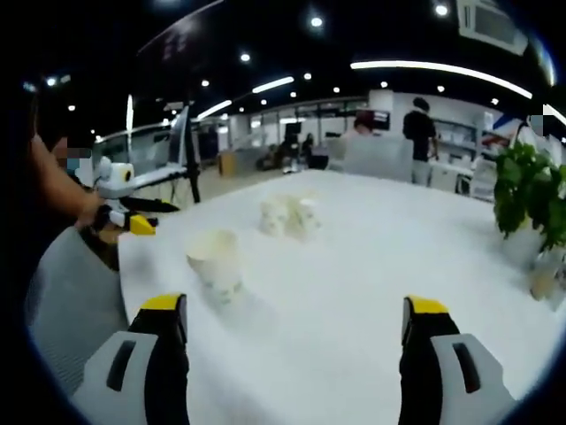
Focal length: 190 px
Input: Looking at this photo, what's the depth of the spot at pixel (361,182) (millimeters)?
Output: 918 millimeters
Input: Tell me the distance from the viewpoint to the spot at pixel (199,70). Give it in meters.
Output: 2.751 meters
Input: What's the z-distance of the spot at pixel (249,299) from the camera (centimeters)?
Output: 25.2 centimeters
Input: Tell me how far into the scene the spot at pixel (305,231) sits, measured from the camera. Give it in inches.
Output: 15.7 inches
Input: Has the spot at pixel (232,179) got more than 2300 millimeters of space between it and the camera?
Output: yes
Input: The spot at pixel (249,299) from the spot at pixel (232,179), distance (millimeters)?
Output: 5137 millimeters
